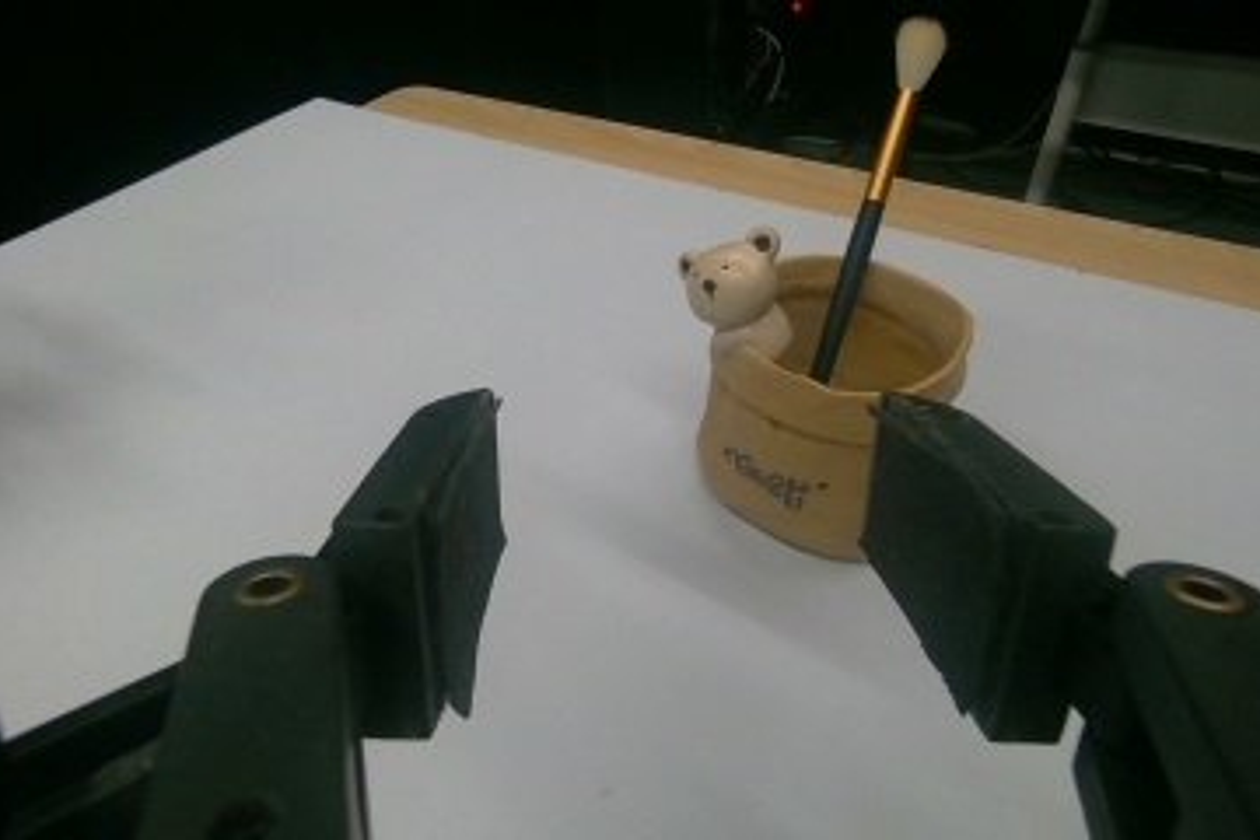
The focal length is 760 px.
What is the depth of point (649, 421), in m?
0.319
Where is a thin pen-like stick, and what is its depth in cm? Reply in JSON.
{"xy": [922, 33], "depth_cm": 22.9}
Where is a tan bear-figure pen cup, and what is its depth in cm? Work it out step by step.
Location: (785, 435)
Edges: (752, 523), (897, 271)
Apparent size = sqrt((897 - 752)^2 + (523 - 271)^2) = 291 px
Real size ≈ 9.6 cm
Distance = focal length * real size / apparent size = 760 * 9.6 / 291 = 25.1 cm
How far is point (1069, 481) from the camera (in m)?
0.274
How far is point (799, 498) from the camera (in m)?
0.242
